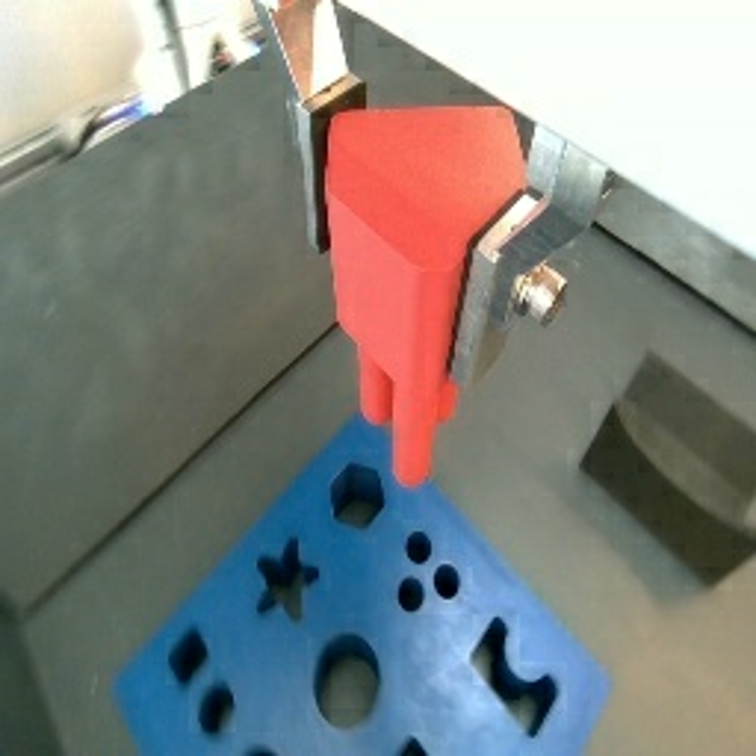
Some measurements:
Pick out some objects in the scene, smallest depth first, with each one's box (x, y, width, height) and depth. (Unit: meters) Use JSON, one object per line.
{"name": "blue shape sorting board", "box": [115, 419, 493, 337], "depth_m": 0.299}
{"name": "dark gray block", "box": [582, 354, 174, 228], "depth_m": 0.355}

